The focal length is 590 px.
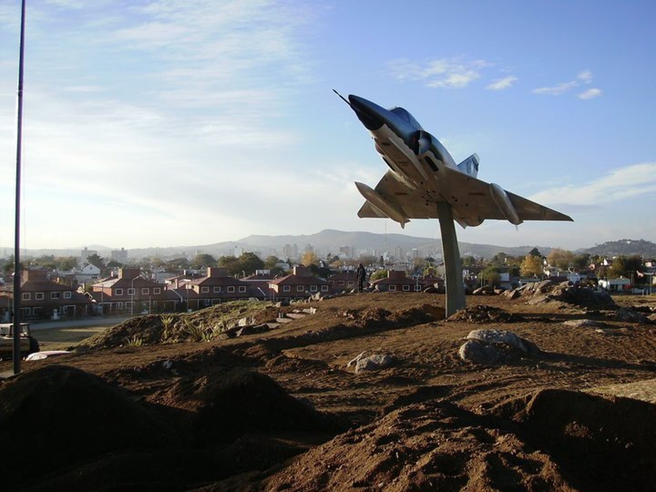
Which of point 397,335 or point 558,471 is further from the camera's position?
point 397,335

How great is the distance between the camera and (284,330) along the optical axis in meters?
16.7

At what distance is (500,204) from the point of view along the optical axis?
16531 mm

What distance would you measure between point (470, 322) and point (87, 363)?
940cm

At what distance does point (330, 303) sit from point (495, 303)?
618 centimetres

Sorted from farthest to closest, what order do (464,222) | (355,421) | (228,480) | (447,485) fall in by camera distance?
(464,222)
(355,421)
(228,480)
(447,485)

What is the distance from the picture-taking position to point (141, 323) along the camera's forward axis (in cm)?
2292

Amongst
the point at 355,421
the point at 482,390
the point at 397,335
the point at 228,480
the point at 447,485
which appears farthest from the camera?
the point at 397,335

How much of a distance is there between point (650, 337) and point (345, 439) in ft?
33.0

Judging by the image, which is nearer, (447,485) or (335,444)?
(447,485)

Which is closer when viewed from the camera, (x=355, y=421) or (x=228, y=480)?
(x=228, y=480)

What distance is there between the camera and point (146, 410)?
21.8ft

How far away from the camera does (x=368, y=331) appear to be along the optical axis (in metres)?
15.8

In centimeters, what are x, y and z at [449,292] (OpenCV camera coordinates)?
(356, 137, 1738)

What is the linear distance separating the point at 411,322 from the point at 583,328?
4811 millimetres

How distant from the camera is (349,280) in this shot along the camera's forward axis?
2429 inches

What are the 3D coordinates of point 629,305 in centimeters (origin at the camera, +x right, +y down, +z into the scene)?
(1144, 226, 2258)

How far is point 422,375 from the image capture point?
10156 mm

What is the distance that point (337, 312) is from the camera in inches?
775

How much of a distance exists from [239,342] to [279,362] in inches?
118

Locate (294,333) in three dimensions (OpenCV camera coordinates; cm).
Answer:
(-86, 228, 1545)

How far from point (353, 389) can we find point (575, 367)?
397cm

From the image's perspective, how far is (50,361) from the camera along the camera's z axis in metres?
14.1
